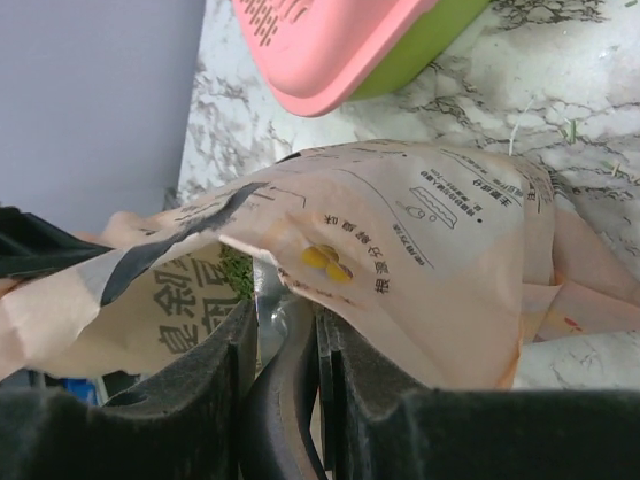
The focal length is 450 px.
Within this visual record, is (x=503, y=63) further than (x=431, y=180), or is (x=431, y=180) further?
(x=503, y=63)

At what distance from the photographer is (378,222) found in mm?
162

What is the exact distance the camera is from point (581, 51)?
24.9 cm

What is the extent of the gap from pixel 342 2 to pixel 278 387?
219mm

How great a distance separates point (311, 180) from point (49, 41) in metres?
0.60

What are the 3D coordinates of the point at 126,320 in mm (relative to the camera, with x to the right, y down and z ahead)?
(-75, 31, 173)

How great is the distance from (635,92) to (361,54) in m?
0.14

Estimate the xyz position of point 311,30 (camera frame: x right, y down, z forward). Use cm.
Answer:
(-0.5, -12.3, 26.7)

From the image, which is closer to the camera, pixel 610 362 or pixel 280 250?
pixel 280 250

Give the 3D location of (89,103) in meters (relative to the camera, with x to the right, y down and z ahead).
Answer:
(-0.340, -0.200, 0.657)

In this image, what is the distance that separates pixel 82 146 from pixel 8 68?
0.447ft

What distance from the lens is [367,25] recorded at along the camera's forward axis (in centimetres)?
25.5

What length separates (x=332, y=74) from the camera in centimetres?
28.4

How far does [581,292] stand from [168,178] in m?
0.70

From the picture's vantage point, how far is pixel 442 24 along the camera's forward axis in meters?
0.28

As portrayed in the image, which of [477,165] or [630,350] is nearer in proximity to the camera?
[477,165]

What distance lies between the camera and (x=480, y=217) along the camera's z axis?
0.579 feet

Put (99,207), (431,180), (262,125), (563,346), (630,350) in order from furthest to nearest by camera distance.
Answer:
(99,207) → (262,125) → (563,346) → (630,350) → (431,180)

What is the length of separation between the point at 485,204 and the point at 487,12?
0.18 m

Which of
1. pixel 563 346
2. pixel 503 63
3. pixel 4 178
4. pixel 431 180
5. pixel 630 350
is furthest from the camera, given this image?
pixel 4 178

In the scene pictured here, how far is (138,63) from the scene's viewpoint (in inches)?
26.18

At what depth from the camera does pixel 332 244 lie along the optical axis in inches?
5.77

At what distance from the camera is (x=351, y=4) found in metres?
0.24
